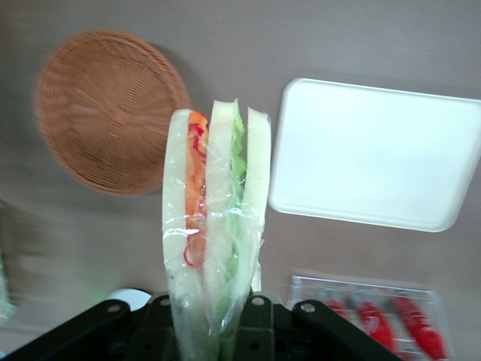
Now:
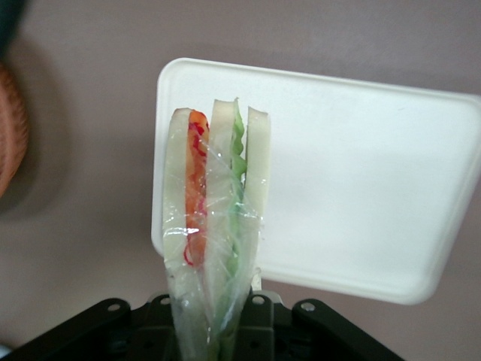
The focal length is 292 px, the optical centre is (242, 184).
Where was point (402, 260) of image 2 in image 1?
[433, 204]
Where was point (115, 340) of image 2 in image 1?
on the gripper
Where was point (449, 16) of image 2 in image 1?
[466, 53]
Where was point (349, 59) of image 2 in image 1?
[405, 78]
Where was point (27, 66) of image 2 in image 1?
[189, 84]
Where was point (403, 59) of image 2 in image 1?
[438, 78]
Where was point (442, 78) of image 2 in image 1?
[461, 89]
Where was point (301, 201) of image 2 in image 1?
[371, 169]
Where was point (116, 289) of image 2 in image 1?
hidden
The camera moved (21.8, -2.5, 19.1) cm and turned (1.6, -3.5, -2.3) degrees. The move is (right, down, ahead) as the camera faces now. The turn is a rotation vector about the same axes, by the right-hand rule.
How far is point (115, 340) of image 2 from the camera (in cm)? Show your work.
In image 1: it moves with the camera, so can't triangulate
Depth by eye: about 10.4 cm
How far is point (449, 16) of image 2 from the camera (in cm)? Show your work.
In image 1: (466, 53)
Lens distortion: small
Without the rotation = (466, 53) rotated by (-1.6, 3.5, 2.3) degrees = (498, 66)
Parallax in y = 66 - 16 = 50 px
Pixels from centre = 66 - 184 = -118 px
Depth = (focal length * move down - pixels from centre * move ahead) / parallax = (292 * (-2.5) - (-118) * 19.1) / 50 = (-730 - (-2253.8)) / 50 = 1523.8 / 50 = 30.5 cm
